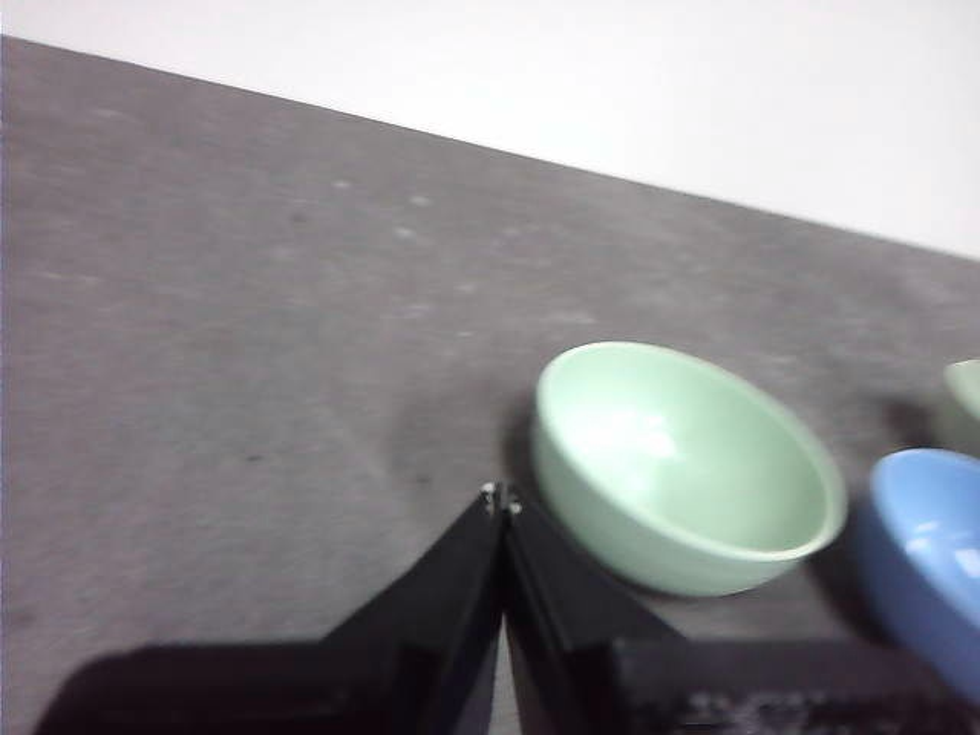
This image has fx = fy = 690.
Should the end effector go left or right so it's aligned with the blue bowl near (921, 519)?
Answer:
right
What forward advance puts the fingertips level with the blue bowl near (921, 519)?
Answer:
Estimated 7.8 inches.
